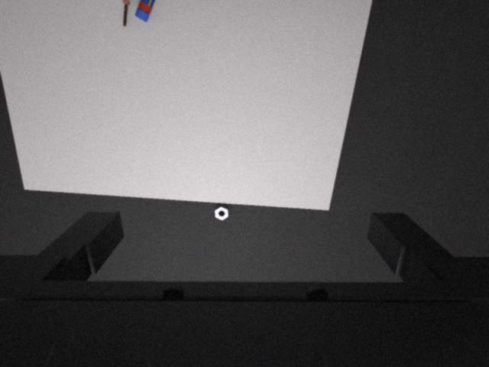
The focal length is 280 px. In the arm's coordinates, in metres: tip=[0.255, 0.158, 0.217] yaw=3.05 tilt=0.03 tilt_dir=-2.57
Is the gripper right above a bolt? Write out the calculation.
Bolt: pixel (125, 11)
Going straight down, the gripper lands at: (240, 130)
Gap right in the image ≈ -0.122 m
Gap up in the image ≈ 0.125 m
Image right, in the arm's axes = (cos(yaw), sin(yaw)) = (cos(3.05), sin(3.05)) = (-0.996, 0.091)
Image up, in the arm's axes = (-sin(yaw), cos(yaw)) = (-0.091, -0.996)
Move = gap right × image right + gap up × image up = -0.122 × (-0.996, 0.091) + 0.125 × (-0.091, -0.996) = (0.110, -0.136) m
Goal = tip + move = (0.255, 0.158) + (0.110, -0.136) = (0.365, 0.022) m
Distance to move = √(0.110² + (-0.136)²) = 0.175 m
Lined up (within 0.02 m)? 0.175 ≥ 0.02, so no
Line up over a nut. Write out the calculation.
Nut: pixel (218, 214)
Going straight down, the gripper lands at: (240, 130)
Gap right in the image ≈ -0.029 m
Gap up in the image ≈ -0.116 m
Image right, in the arm's axes = (cos(yaw), sin(yaw)) = (cos(3.05), sin(3.05)) = (-0.996, 0.091)
Image up, in the arm's axes = (-sin(yaw), cos(yaw)) = (-0.091, -0.996)
Move = gap right × image right + gap up × image up = -0.029 × (-0.996, 0.091) + (-0.116) × (-0.091, -0.996) = (0.039, 0.113) m
Goal = tip + move = (0.255, 0.158) + (0.039, 0.113) = (0.294, 0.271) m
Distance to move = √(0.039² + 0.113²) = 0.120 m
Lined up to begin with (within 0.02 m)? 0.120 ≥ 0.02, so no
